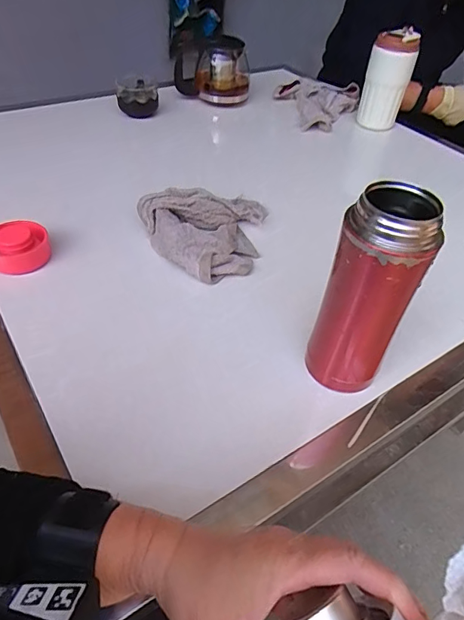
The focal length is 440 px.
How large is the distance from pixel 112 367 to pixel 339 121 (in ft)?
2.391

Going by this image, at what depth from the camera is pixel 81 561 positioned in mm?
245

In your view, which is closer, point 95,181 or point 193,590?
point 193,590

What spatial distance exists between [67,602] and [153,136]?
881 millimetres

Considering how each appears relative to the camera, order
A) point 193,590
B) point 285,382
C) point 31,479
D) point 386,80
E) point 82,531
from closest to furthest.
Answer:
point 193,590
point 82,531
point 31,479
point 285,382
point 386,80

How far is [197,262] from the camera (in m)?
0.496

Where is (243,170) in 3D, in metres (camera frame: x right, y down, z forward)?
(0.028, -0.349, 1.092)

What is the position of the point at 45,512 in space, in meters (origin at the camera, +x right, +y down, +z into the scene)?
(-0.111, 0.121, 0.260)

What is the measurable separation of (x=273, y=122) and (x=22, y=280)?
27.50 inches

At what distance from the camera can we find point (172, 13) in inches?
67.39

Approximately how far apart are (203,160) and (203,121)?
0.121 m

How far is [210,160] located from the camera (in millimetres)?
1046

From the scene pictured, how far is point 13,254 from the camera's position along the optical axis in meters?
0.491

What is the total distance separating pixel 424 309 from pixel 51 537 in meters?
0.418

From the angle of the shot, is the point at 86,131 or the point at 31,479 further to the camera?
the point at 86,131

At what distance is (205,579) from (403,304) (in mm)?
234

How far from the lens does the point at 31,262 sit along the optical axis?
0.496 meters

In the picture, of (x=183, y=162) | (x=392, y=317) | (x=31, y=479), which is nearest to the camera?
(x=31, y=479)

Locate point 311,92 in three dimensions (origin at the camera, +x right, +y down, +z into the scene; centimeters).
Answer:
(16.2, -44.3, 89.5)

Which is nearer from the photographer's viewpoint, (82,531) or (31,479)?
(82,531)

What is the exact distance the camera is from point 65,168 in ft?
3.459

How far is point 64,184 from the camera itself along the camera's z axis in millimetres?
1105

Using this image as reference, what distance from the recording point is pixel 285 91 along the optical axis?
950 mm
